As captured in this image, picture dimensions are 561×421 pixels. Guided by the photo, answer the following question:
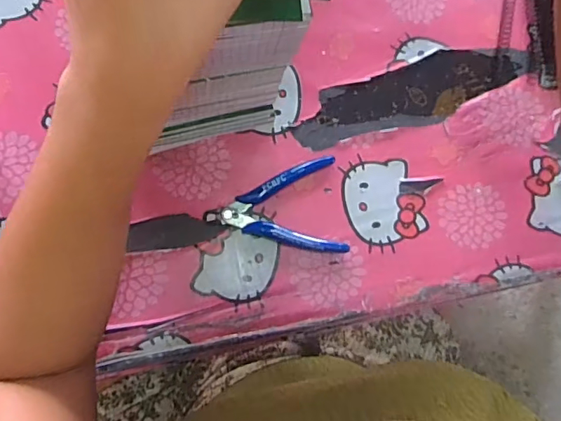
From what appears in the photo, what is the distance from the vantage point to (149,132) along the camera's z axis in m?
0.225

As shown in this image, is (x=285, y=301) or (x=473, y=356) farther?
(x=473, y=356)

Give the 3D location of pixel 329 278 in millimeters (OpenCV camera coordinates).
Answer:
(44, 60, 436)

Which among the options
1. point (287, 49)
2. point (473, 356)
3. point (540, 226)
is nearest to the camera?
point (287, 49)

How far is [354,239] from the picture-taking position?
0.446m

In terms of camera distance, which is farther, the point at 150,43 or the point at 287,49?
the point at 287,49

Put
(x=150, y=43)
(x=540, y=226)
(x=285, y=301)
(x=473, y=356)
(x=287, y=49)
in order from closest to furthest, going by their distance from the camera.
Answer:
1. (x=150, y=43)
2. (x=287, y=49)
3. (x=285, y=301)
4. (x=540, y=226)
5. (x=473, y=356)

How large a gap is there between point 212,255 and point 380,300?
6.01 inches

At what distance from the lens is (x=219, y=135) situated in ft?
1.479

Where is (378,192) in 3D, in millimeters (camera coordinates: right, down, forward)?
(91, -17, 459)

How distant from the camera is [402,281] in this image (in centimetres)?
44.3

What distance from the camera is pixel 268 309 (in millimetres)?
424

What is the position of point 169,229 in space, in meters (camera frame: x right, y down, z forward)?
(-0.096, 0.017, 0.429)

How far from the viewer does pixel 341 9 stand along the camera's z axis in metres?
0.490

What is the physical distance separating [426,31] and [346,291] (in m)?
0.276

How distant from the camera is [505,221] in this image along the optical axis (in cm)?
46.7

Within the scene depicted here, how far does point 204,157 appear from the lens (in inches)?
17.58

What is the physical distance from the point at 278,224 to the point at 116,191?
216mm

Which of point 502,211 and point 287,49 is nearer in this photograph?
point 287,49

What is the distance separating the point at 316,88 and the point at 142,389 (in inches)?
14.02

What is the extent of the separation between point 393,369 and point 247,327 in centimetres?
15.5

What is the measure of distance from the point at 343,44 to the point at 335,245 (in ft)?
0.651

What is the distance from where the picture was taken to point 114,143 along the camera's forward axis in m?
0.218
